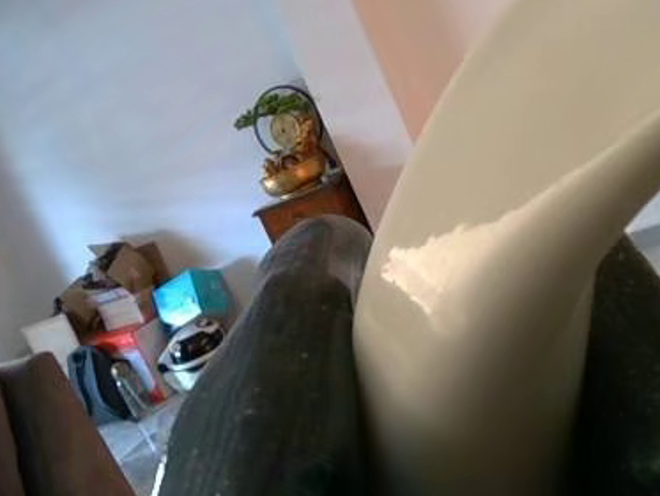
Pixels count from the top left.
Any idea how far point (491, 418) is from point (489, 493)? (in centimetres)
About 0.8 cm.
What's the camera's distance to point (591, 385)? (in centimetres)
About 6.3 cm from the camera.
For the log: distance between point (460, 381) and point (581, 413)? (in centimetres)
1.3 cm or so.
